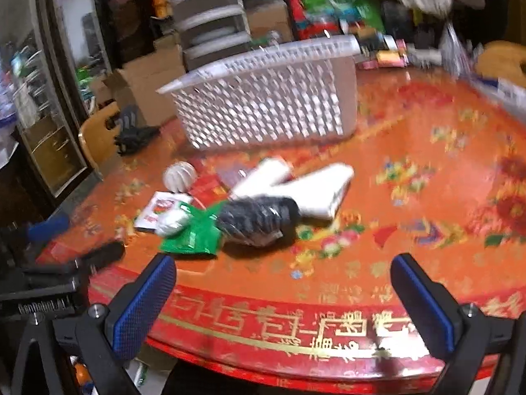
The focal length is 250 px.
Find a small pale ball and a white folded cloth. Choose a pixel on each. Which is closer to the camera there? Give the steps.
Small pale ball: at (179, 175), depth ≈ 30.4 cm
White folded cloth: at (306, 189), depth ≈ 22.9 cm
Depths: 22.9 < 30.4
Answer: white folded cloth
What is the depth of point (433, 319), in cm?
6.6
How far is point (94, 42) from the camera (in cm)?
119.3
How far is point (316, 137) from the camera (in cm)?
34.4
